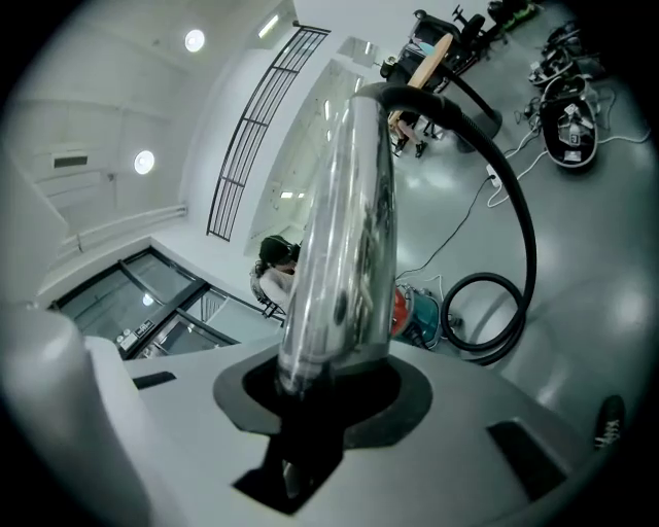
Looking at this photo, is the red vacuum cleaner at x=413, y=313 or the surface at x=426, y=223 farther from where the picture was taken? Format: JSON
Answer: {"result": "surface at x=426, y=223"}
